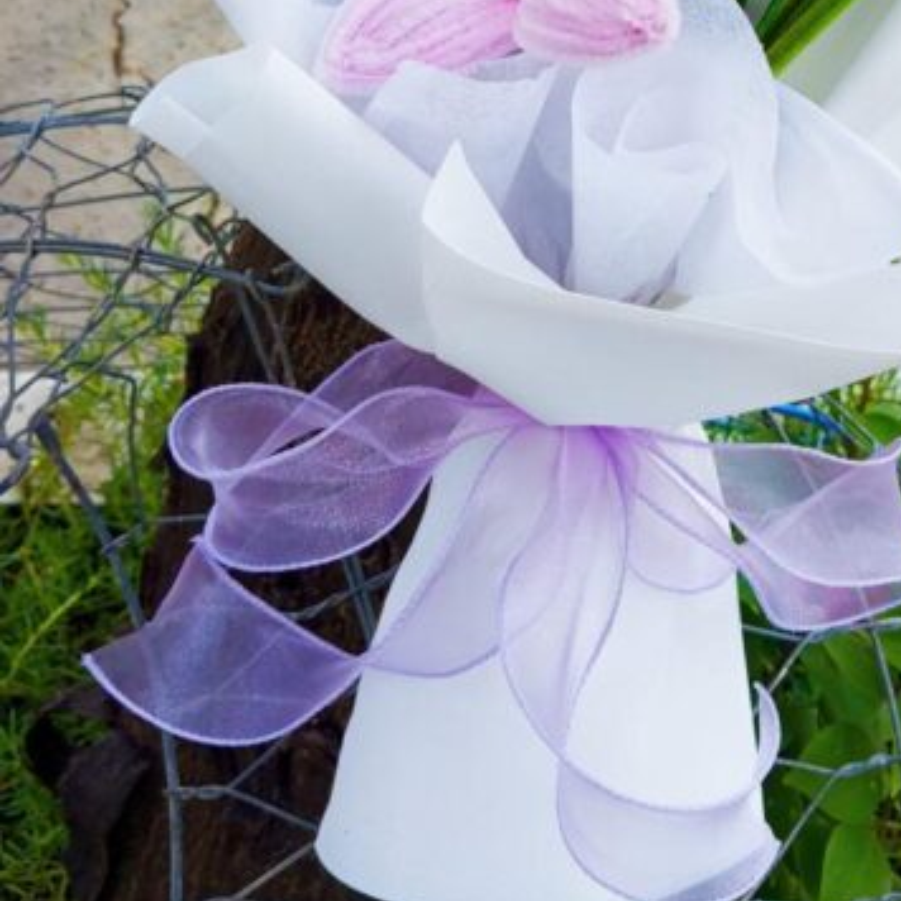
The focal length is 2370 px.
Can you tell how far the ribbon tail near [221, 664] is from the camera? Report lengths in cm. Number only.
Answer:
60.0
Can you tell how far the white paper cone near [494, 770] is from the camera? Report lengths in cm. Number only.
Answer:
58.3
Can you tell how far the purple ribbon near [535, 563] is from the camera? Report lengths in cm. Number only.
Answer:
57.4
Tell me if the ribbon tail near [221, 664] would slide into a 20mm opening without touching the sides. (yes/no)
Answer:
no
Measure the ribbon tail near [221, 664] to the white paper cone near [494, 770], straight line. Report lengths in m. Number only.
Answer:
0.076
